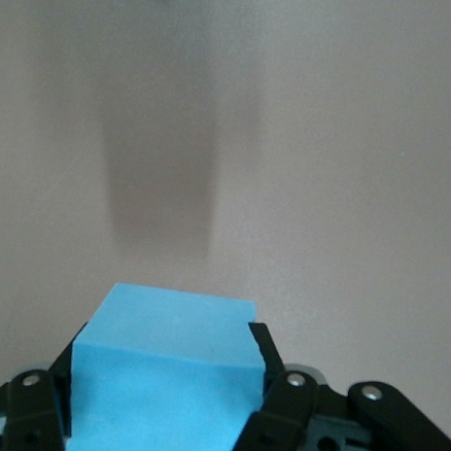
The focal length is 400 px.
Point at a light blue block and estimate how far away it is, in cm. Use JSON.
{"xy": [168, 369], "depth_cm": 11.4}
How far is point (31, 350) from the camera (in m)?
0.299
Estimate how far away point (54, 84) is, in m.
0.266
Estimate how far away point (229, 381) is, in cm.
11.4
